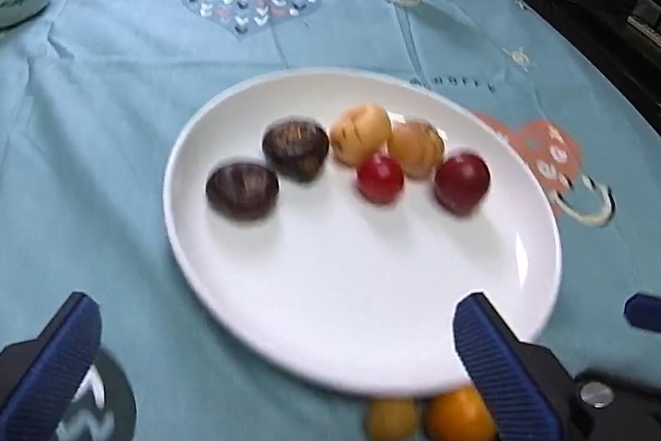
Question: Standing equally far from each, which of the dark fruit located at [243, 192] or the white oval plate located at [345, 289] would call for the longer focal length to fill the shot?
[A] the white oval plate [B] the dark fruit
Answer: B

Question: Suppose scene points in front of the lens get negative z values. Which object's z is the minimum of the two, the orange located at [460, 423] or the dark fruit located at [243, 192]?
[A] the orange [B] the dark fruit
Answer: B

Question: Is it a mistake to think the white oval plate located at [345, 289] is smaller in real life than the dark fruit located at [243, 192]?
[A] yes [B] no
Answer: A

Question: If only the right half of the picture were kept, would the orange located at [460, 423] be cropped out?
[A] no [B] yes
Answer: A

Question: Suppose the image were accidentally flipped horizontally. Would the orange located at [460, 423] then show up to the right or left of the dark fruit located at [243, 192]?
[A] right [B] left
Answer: B

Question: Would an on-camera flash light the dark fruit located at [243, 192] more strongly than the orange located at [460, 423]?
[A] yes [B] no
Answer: B

